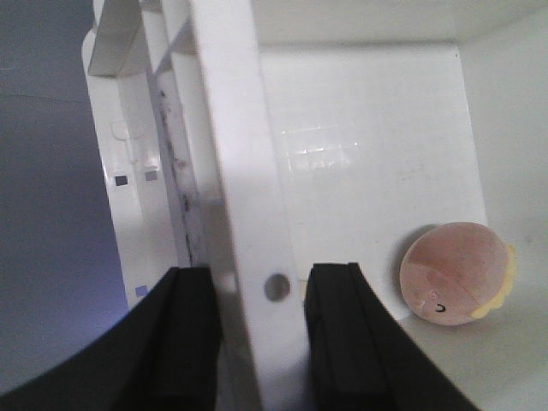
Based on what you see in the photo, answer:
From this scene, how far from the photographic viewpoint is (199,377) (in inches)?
2.81

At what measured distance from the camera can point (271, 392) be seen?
0.272ft

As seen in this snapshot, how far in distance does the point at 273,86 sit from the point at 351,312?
29.4 cm

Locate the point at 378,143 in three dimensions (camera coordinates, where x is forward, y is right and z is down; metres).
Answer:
(0.394, 0.106, -0.040)

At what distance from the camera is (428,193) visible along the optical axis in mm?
411

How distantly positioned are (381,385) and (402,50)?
1.301ft

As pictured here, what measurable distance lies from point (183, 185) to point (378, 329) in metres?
0.06

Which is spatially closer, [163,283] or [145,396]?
[145,396]

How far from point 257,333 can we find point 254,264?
0.01 m

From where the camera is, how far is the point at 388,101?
401 mm

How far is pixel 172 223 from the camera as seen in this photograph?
225mm

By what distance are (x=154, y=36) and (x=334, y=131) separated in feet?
0.88

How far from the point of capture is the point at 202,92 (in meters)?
0.09

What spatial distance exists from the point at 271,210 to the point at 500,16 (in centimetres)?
39.0

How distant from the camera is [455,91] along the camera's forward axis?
432mm

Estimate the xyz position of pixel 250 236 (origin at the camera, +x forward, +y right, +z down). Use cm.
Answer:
(8.4, -0.3, 1.0)

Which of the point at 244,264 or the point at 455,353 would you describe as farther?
the point at 455,353

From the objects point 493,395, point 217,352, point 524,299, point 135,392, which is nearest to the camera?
point 135,392

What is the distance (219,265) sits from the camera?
0.09 metres

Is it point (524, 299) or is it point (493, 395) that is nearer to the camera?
point (493, 395)

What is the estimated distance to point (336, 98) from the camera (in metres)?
0.38

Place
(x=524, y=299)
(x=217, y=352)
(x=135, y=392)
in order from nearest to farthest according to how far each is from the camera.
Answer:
1. (x=135, y=392)
2. (x=217, y=352)
3. (x=524, y=299)

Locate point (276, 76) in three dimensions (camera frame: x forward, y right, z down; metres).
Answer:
(0.358, 0.011, -0.093)
